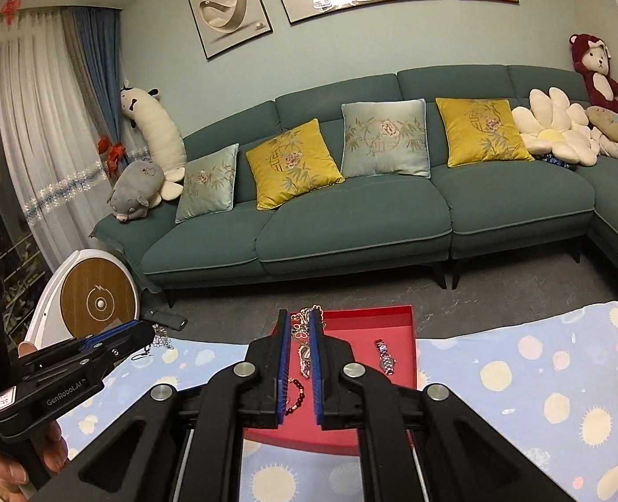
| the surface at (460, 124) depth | 99.5 cm |
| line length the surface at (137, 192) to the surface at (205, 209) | 39.3 cm |
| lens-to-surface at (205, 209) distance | 136.7 cm |
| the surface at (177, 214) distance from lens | 145.8 cm |
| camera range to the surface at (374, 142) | 111.8 cm |
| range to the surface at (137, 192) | 119.6 cm |
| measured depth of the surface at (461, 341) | 36.8 cm |
